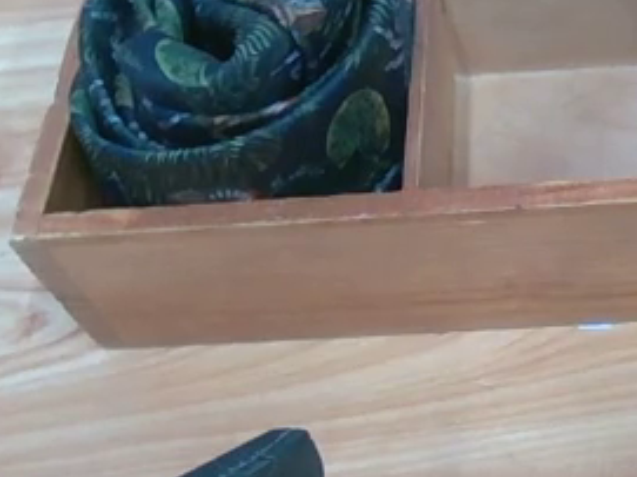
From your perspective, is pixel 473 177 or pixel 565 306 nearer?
pixel 565 306

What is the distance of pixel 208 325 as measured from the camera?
10.44 inches

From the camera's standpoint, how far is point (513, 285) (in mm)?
237

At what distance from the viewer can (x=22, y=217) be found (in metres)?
0.247

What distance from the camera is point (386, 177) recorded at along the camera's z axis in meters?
0.244

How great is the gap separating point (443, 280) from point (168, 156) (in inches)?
2.56

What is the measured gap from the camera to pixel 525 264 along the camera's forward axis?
23.0cm

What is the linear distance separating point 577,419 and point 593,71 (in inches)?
4.40

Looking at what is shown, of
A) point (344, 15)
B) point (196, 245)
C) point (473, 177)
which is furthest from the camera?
point (473, 177)

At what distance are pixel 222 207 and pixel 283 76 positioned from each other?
0.112ft

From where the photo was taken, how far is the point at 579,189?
21.3 cm

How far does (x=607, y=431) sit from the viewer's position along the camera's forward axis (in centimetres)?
22.8

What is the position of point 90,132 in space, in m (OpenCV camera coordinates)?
(-0.046, -0.022, 0.240)

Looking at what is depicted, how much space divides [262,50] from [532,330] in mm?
94

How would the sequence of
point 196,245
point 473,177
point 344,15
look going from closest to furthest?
point 344,15
point 196,245
point 473,177

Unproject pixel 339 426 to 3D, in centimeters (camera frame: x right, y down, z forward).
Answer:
(0.6, 4.5, 24.8)

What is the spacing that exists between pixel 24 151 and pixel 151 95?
12.0 cm

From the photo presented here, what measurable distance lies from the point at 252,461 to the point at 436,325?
0.391ft

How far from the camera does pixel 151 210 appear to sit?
0.239 meters

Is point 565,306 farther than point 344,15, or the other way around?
point 565,306

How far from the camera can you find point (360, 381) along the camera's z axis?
0.833ft

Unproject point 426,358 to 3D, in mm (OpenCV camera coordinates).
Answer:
(27, 30, 253)
